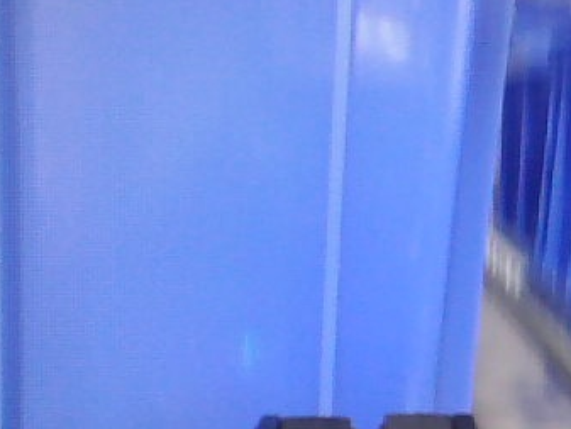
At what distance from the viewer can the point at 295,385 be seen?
0.201 metres

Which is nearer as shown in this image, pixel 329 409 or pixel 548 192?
pixel 329 409

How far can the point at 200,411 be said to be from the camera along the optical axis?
0.661 feet

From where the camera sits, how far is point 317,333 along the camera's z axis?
199 mm

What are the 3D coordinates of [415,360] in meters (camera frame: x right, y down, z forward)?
(0.032, 0.036, 0.203)

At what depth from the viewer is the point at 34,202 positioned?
0.193 metres

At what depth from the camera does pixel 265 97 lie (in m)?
0.190

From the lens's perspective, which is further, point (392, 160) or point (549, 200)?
point (549, 200)

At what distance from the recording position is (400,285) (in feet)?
0.652

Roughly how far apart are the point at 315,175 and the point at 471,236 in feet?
0.136

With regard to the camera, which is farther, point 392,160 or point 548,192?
point 548,192

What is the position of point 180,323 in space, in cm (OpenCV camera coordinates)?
(-2.4, 2.5, 19.7)

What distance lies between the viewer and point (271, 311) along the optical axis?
0.648 feet

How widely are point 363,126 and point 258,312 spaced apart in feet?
0.164

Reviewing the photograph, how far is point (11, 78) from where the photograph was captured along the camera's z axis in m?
0.190

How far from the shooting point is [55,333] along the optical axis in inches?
7.78

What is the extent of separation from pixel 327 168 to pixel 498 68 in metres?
0.046

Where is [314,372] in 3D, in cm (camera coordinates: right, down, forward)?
(0.7, 3.8, 20.1)

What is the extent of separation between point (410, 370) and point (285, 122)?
68 millimetres

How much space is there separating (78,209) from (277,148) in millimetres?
47

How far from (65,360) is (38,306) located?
14mm
